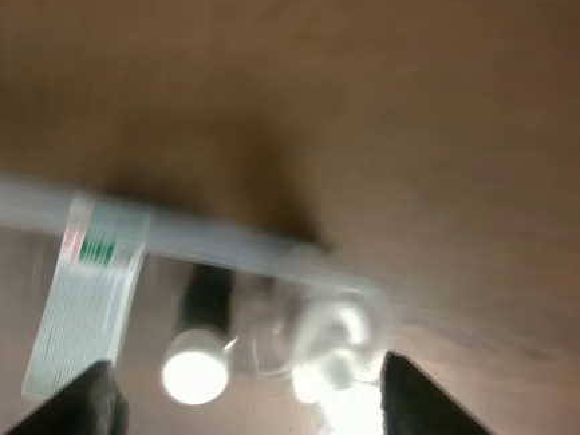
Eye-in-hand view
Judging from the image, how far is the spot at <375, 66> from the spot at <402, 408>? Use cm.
Best guess: 24.7cm.
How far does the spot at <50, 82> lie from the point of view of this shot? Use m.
0.266m, roughly.
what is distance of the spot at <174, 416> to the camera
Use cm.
The depth is 32.9cm.
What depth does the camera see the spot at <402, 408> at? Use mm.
That's 81mm.
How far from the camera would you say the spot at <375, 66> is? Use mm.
Roughly 288mm.
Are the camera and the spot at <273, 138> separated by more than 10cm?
yep
